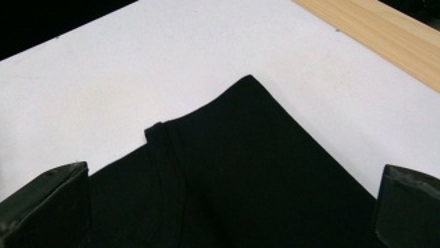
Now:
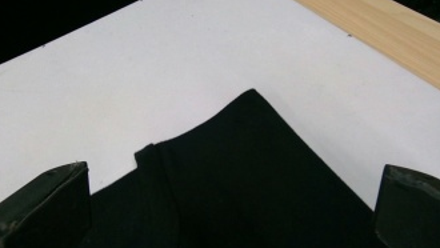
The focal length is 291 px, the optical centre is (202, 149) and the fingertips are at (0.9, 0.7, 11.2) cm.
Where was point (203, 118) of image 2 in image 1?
[205, 100]
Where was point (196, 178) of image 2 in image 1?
[200, 151]
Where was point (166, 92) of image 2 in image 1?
[171, 78]
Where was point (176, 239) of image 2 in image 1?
[183, 201]
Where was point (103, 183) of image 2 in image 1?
[116, 156]
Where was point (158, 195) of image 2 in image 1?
[166, 165]
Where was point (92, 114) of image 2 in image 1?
[105, 97]
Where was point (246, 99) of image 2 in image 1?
[245, 84]
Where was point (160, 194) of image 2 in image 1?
[168, 164]
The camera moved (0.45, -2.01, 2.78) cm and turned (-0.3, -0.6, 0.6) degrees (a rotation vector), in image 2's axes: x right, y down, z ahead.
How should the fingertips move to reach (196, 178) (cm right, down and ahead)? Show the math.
In image 1: (200, 151)
Lens distortion: small
Corrected for the turn = (200, 151) rotated by (0.3, 0.6, -0.6) degrees = (203, 149)
Disparity in y = 149 - 178 = -29 px
Pixels from centre = 149 - 149 = 0 px
Depth = (focal length * move down - pixels from centre * move ahead) / disparity = (291 * (-2.01) - 0 * 2.78) / (-29) = (-584.91 - 0) / (-29) = -584.91 / (-29) = 20.2 cm
Right of the camera = (x - centre x) * depth / focal length = (196 - 202) * 20.2 / 291 = -0.4 cm
Down from the camera = (y - centre y) * depth / focal length = (178 - 149) * 20.2 / 291 = 2.0 cm
From the fingertips = (right, down, depth) - fingertips = (-0.4, 2.0, 20.2) - (0.9, 0.7, 11.2) = (-1.3, 1.3, 9.0) cm
Between the fingers? no
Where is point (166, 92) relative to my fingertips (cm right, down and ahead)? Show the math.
In image 1: (171, 78)
Lens distortion: small
Corrected for the turn = (171, 78) rotated by (0.3, 0.6, -0.6) degrees = (173, 77)
Disparity in y = 77 - 92 = -15 px
Pixels from centre = 77 - 149 = -72 px
Depth = (focal length * move down - pixels from centre * move ahead) / disparity = (291 * (-2.01) - (-72) * 2.78) / (-15) = (-584.91 - (-200.16)) / (-15) = -384.75 / (-15) = 25.6 cm
Right of the camera = (x - centre x) * depth / focal length = (166 - 202) * 25.6 / 291 = -3.2 cm
Down from the camera = (y - centre y) * depth / focal length = (92 - 149) * 25.6 / 291 = -5.0 cm
From the fingertips = (right, down, depth) - fingertips = (-3.2, -5.0, 25.6) - (0.9, 0.7, 11.2) = (-4.1, -5.7, 14.4) cm
Between the fingers? no
